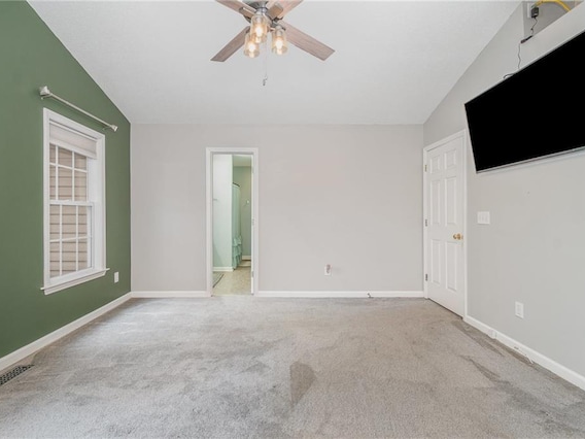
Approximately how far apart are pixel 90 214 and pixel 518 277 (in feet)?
14.5

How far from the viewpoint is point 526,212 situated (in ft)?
8.01

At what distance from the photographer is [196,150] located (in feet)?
13.1

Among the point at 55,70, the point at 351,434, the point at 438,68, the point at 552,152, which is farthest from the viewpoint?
the point at 438,68

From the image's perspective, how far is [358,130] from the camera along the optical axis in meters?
4.06

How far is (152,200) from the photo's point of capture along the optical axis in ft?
13.0

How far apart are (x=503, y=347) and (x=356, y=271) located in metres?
1.81

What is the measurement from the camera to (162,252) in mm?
3986

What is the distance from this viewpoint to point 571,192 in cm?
208

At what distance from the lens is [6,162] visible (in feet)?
6.92

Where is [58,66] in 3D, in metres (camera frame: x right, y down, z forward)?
(-2.22, -1.44, 2.62)

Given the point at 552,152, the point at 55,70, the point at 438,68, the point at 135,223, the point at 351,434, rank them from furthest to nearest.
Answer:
the point at 135,223, the point at 438,68, the point at 55,70, the point at 552,152, the point at 351,434

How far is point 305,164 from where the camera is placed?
4.04m

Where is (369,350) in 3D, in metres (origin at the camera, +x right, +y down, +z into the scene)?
(0.65, 1.13, 2.47)

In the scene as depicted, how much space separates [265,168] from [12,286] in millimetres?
2867

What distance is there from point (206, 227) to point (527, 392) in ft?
11.8

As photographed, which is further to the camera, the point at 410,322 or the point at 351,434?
the point at 410,322

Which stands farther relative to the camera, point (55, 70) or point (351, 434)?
point (55, 70)

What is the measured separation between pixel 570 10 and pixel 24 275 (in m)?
4.74

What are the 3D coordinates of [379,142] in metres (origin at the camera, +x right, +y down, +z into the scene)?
(1.22, -1.08, 4.08)

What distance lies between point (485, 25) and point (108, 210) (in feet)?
14.5

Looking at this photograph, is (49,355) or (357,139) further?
(357,139)

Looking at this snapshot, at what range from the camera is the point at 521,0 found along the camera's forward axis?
247 cm
